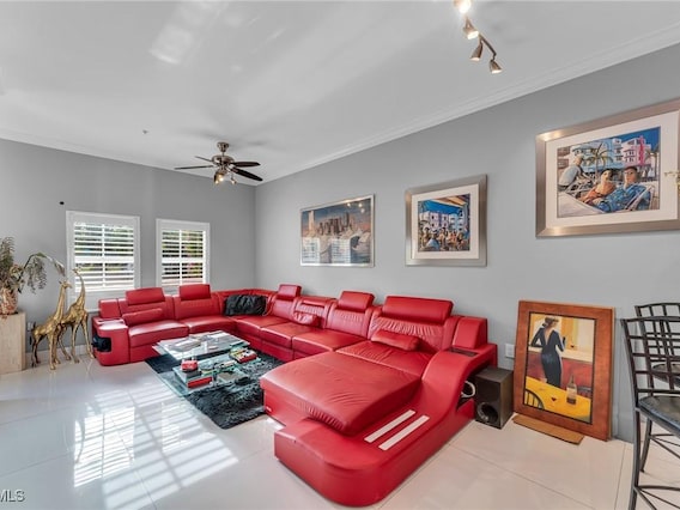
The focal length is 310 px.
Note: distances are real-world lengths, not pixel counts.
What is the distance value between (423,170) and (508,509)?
323 cm

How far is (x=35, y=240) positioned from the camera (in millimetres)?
4119

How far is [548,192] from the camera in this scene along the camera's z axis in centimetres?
293

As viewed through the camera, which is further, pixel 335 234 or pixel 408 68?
pixel 335 234

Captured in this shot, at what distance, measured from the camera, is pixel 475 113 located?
3.40 meters

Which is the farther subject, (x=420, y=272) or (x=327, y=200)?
(x=327, y=200)

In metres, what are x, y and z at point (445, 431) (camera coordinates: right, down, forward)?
(0.81, 1.36, 2.43)

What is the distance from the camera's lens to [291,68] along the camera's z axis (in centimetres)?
269

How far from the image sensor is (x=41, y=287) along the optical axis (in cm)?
411

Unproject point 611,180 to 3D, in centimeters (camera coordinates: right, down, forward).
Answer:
(223, -62, 267)

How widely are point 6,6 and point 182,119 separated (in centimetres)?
165

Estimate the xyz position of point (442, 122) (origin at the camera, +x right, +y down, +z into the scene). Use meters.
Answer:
(1.18, -1.54, 3.66)

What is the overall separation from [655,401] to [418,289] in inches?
94.7

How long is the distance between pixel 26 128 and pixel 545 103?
6.03m

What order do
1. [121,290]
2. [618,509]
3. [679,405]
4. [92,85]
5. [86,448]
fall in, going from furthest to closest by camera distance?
[121,290] > [92,85] > [86,448] > [618,509] > [679,405]

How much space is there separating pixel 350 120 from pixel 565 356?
128 inches

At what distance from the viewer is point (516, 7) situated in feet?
6.99

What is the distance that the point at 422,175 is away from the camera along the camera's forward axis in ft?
12.7

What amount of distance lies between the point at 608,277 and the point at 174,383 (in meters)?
4.37

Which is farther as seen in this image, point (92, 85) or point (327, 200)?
point (327, 200)

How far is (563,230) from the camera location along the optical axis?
2852 mm

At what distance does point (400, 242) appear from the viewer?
4106 mm

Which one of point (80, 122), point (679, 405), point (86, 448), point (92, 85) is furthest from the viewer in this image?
point (80, 122)
